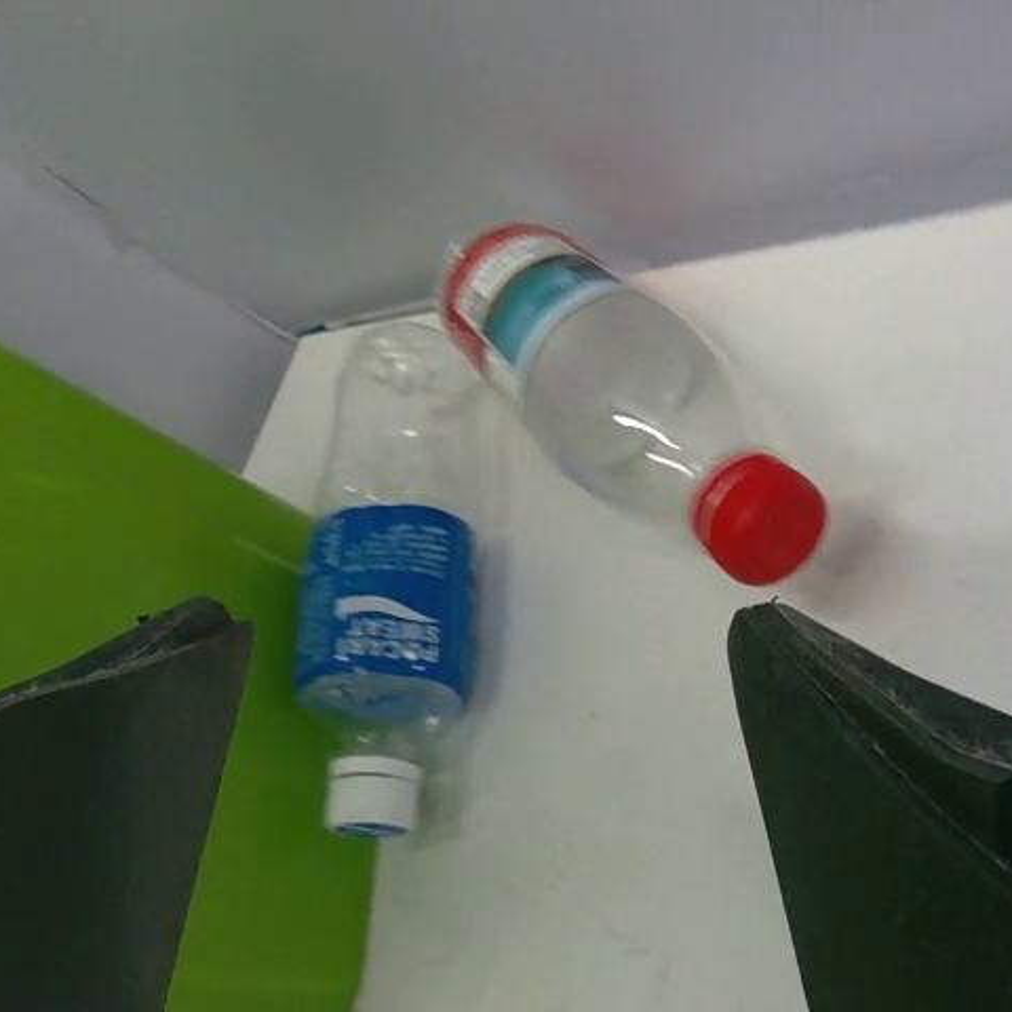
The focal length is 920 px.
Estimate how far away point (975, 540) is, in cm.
22.7
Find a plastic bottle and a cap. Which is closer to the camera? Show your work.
Plastic bottle: pixel (593, 357), depth ~ 29.0 cm
Cap: pixel (762, 504), depth ~ 22.8 cm
Depths: 22.8 < 29.0
Answer: cap
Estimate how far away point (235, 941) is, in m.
0.308
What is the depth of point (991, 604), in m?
0.218
